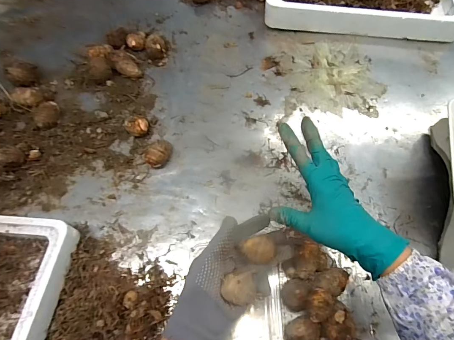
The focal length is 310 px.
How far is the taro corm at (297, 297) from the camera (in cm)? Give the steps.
Endpoints: (295, 278), (295, 312)
Physical span ≈ 5.2 cm
Apparent span = 312 - 278 = 34 px
Depth = focal length * physical span / apparent span = 310 * 5.2 / 34 = 47.4 cm
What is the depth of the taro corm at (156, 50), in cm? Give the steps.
Endpoints: (156, 33), (156, 63)
Physical span ≈ 6.4 cm
Apparent span = 63 - 33 = 30 px
Depth = focal length * physical span / apparent span = 310 * 6.4 / 30 = 66.1 cm
